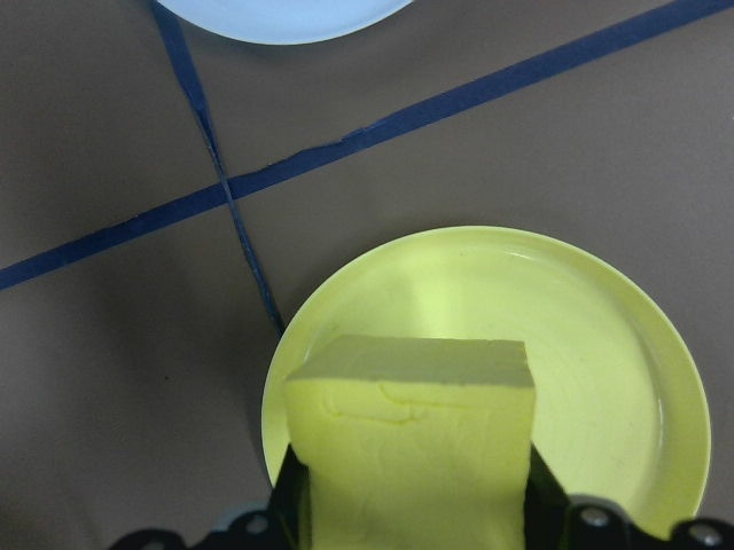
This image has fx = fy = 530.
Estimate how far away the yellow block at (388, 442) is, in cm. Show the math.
Real size ≈ 6.1 cm
Edges: (291, 442), (531, 442)
Size in the image = 531 - 291 = 240 px
Depth = focal length × real size / size in the image = 530 × 6.1 / 240 = 13.5 cm
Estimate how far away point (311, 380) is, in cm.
13.4
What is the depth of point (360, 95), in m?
0.237
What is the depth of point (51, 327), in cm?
28.1
